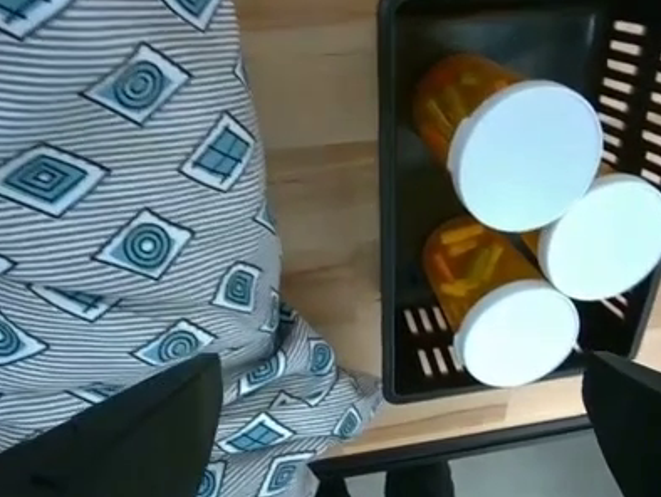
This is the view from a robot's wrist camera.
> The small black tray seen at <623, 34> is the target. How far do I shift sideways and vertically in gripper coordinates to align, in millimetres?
To line the gripper up with the small black tray seen at <623, 34> in its own frame, it should move 85 mm to the right and 71 mm up.
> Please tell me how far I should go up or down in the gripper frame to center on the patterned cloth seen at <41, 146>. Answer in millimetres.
The up/down offset of the patterned cloth seen at <41, 146> from the tool axis, in gripper coordinates, is 43 mm up.
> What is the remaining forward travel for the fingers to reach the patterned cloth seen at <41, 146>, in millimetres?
Estimated 13 mm.
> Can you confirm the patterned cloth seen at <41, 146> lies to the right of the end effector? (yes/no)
No.
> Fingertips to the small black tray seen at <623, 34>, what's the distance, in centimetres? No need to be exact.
Around 16 cm to the small black tray seen at <623, 34>.
